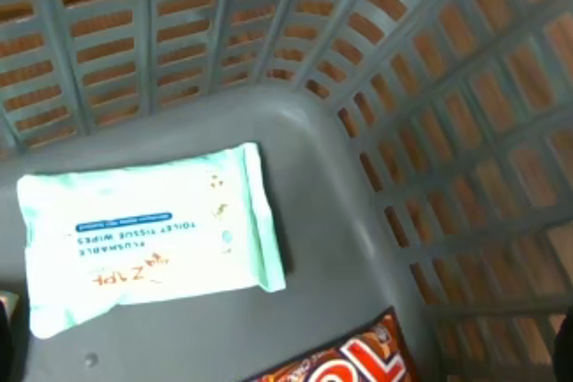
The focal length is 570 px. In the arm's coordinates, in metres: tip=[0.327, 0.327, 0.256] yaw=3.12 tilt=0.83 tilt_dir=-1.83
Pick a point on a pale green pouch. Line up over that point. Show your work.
Pale green pouch: pixel (147, 233)
Where the gripper would land: (168, 332)
Gap right in the image ≈ -0.016 m
Gap up in the image ≈ 0.049 m
Image right, in the arm's axes = (cos(yaw), sin(yaw)) = (cos(3.12), sin(3.12)) = (-1.000, 0.022)
Image up, in the arm's axes = (-sin(yaw), cos(yaw)) = (-0.022, -1.000)
Move = gap right * image right + gap up * image up = -0.016 * (-1.000, 0.022) + 0.049 * (-0.022, -1.000) = (0.015, -0.049) m
Target = tip + move = (0.327, 0.327) + (0.015, -0.049) = (0.342, 0.278) m
Distance to move = sqrt(0.015^2 + (-0.049)^2) = 0.051 m
Lined up to begin with (within 0.02 m)? 0.051 >= 0.02, so no
